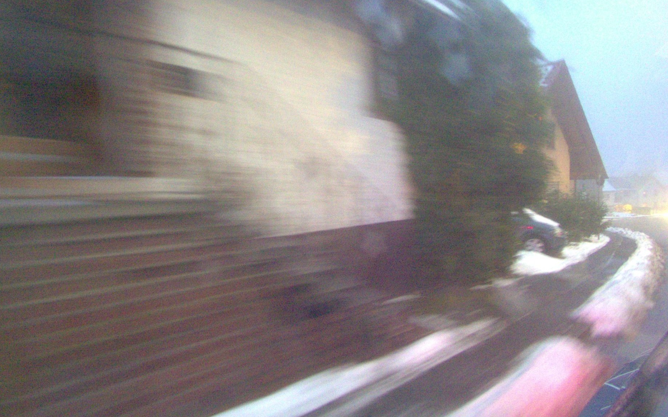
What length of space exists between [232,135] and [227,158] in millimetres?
224

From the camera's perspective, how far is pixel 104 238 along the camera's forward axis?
1868 millimetres

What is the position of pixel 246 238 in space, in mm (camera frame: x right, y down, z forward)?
(-754, 251, 3079)

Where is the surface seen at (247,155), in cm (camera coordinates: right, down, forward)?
(-91, -54, 376)

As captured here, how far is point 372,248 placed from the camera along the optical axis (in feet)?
16.0

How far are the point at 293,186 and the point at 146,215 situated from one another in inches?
87.8

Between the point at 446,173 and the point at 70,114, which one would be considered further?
the point at 446,173

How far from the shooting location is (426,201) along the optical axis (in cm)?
535

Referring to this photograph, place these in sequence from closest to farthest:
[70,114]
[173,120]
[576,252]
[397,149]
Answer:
[173,120], [70,114], [397,149], [576,252]

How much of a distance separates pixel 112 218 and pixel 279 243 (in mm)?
2175

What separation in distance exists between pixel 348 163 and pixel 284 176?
0.98 m

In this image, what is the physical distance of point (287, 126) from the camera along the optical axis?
4082mm

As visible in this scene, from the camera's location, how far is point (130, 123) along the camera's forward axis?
3.31m

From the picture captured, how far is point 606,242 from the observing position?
13534 mm

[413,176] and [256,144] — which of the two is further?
[413,176]

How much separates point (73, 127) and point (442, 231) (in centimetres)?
474

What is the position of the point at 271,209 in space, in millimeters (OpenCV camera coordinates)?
(-684, 8, 3939)

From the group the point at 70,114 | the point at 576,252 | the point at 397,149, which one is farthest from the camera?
the point at 576,252

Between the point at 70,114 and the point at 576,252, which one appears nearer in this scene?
the point at 70,114

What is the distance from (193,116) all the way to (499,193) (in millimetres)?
5017

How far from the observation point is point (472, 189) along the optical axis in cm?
568

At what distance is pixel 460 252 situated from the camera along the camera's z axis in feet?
19.4

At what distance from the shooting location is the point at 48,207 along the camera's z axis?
5.68 feet
